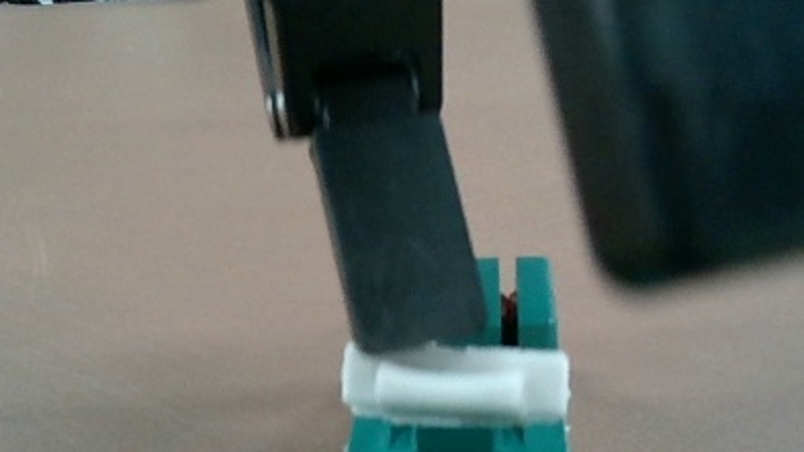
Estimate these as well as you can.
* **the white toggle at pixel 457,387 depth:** 12.7 centimetres
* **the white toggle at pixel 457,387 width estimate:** 1.3 centimetres
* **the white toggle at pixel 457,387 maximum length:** 3.7 centimetres
